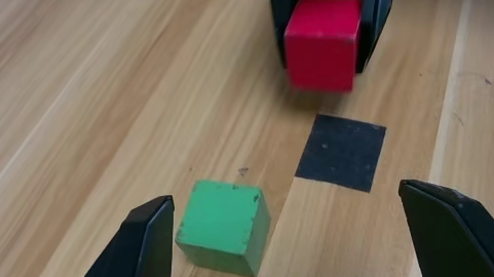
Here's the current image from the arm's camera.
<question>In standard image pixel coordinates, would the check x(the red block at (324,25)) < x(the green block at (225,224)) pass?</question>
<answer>No.</answer>
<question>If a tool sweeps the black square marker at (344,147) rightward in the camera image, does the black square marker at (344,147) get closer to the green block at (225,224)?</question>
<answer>No.</answer>
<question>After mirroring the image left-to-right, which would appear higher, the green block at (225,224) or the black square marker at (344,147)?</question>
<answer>The black square marker.</answer>
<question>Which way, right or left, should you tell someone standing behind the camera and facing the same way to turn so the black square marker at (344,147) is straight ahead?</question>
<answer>Right.</answer>
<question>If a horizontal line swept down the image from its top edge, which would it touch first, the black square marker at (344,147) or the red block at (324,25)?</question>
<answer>The red block.</answer>
